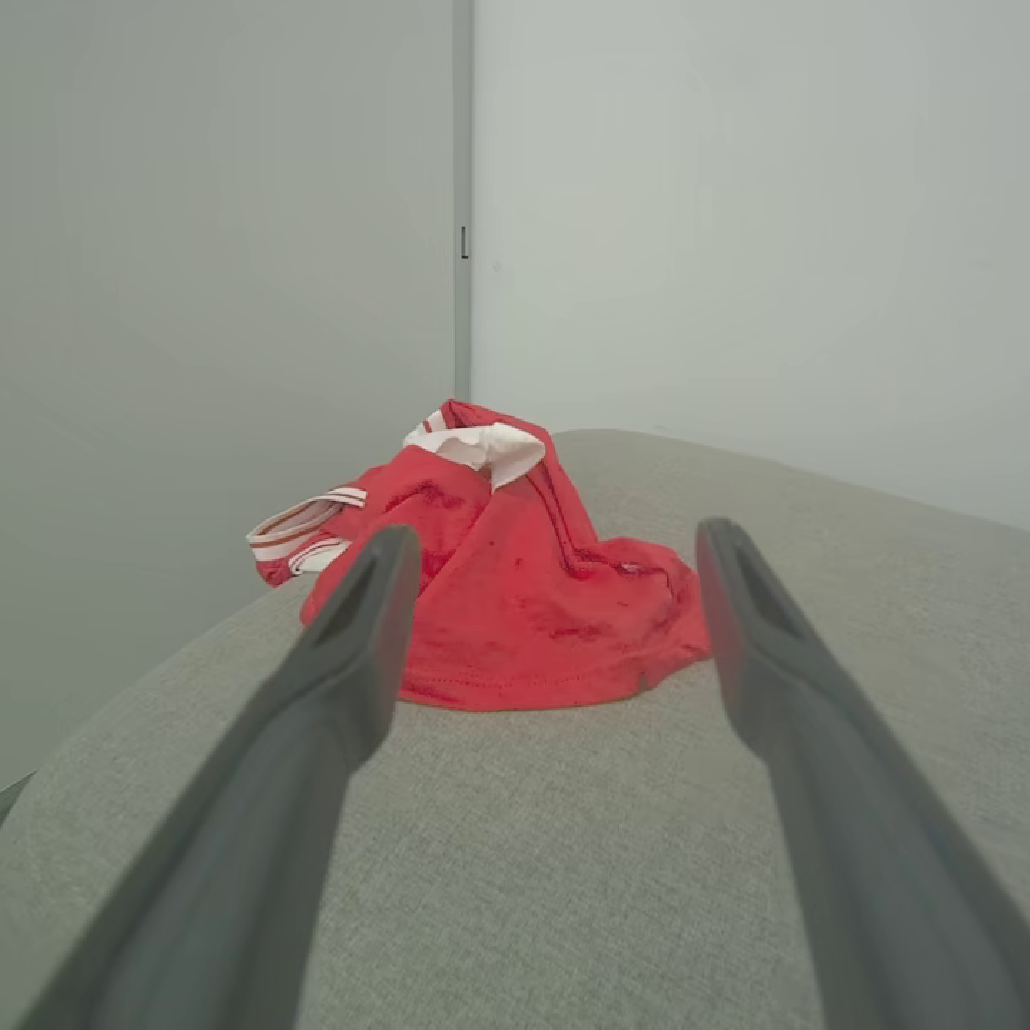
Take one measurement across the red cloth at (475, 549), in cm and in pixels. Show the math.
Actual size ~ 16.2 cm
Endpoints: (395, 456), (606, 701)
Size in pixels = sqrt((606 - 395)**2 + (701 - 456)**2) = 323 px
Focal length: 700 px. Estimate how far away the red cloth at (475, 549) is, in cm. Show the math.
Depth = focal length * actual size / size in pixels = 700 * 16.2 / 323 = 35.1 cm
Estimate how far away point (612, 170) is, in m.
0.75
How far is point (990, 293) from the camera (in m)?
0.62
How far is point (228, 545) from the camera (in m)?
0.67
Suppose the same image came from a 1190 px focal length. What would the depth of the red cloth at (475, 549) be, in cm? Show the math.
Depth = focal length * actual size / size in pixels = 1190 * 16.2 / 323 = 59.7 cm
